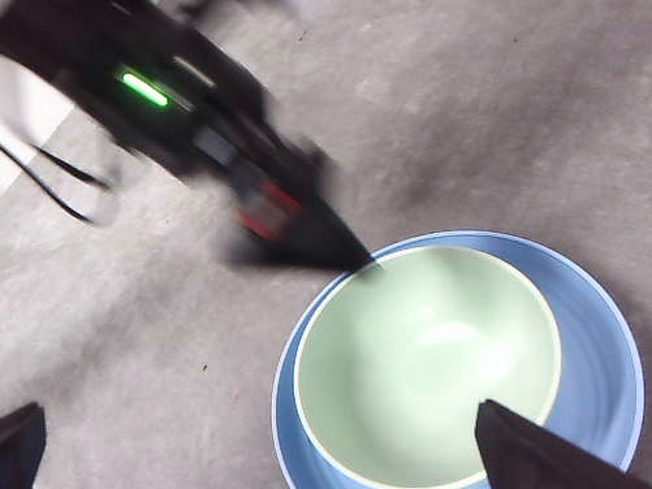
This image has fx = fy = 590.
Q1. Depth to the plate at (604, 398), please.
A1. 295 mm.

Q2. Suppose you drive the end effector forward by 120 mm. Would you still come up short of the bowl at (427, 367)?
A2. Yes.

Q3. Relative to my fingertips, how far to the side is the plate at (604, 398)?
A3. Right: 171 mm.

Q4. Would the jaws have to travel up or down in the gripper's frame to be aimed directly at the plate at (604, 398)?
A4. Down.

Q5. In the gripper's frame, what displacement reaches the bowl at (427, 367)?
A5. Right: 99 mm, down: 103 mm and forward: 203 mm.

